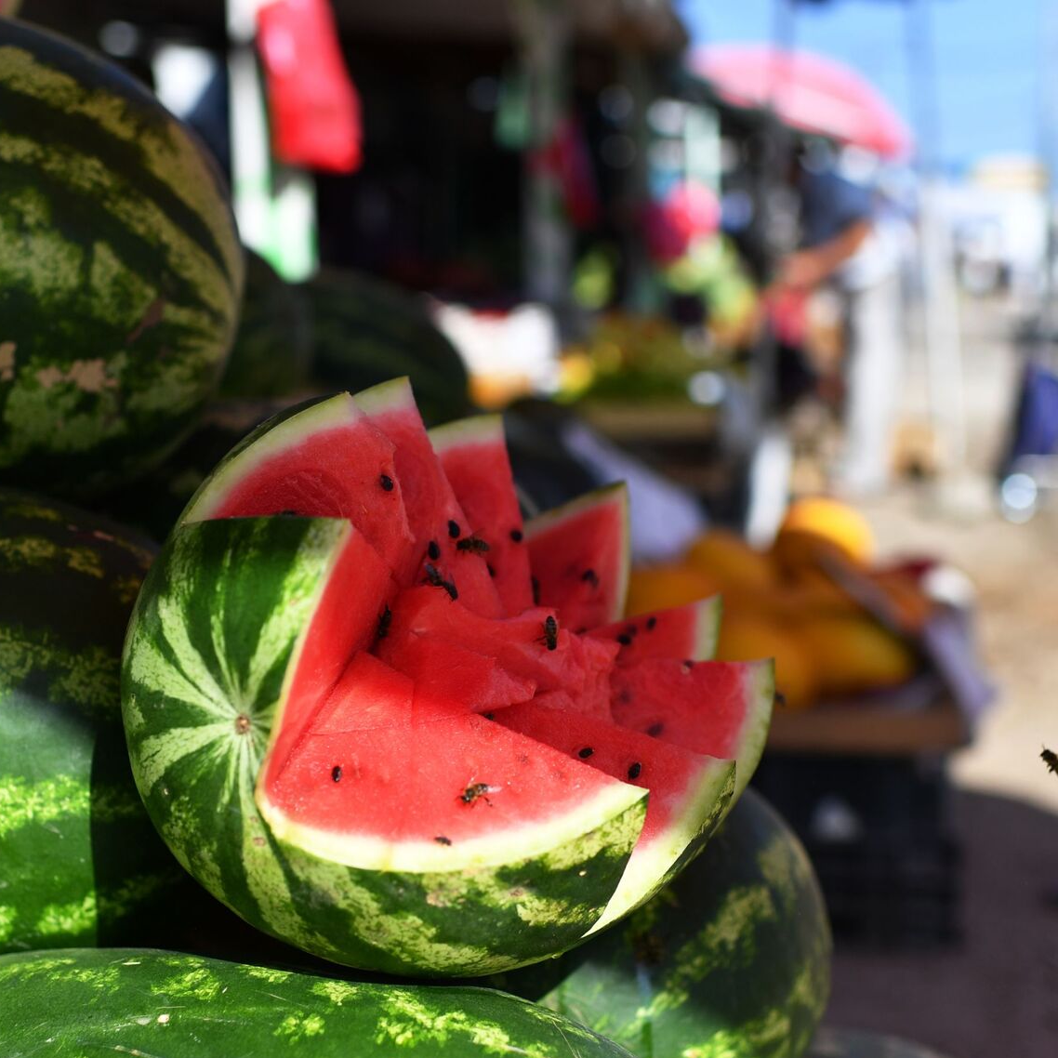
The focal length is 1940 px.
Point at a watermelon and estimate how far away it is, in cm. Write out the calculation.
Pixel: (376, 718)
Edges: (191, 504), (576, 942)
Size in pixels = √((576 - 191)² + (942 - 504)²) = 583 px
Actual size ≈ 23.6 cm
Distance = focal length × actual size / size in pixels = 1940 × 23.6 / 583 = 78.5 cm
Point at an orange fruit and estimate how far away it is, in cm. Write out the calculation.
Pixel: (856, 654)
Edges: (793, 629), (917, 669)
Size in pixels = √((917 - 793)² + (669 - 629)²) = 130 px
Actual size ≈ 13.4 cm
Distance = focal length × actual size / size in pixels = 1940 × 13.4 / 130 = 200.0 cm
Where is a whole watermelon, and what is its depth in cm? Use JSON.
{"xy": [716, 974], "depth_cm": 94.3}
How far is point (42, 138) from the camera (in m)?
0.980
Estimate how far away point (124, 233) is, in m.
0.986
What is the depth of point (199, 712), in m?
0.781
